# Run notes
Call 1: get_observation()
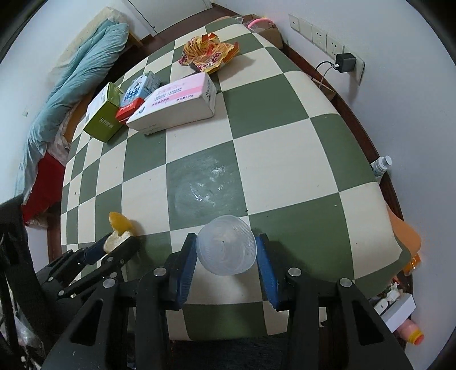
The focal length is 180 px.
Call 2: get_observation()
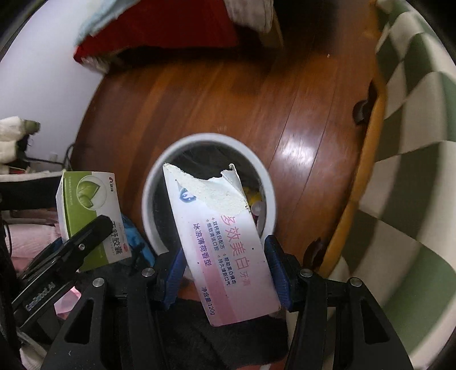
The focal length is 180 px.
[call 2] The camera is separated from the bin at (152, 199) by 32.0 centimeters.
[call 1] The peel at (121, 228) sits 16.2 centimeters from the camera.
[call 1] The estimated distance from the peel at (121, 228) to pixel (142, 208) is 3.5 centimeters.
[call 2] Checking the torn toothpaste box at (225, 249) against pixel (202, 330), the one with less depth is the torn toothpaste box at (225, 249).
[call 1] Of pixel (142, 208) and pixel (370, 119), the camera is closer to pixel (142, 208).
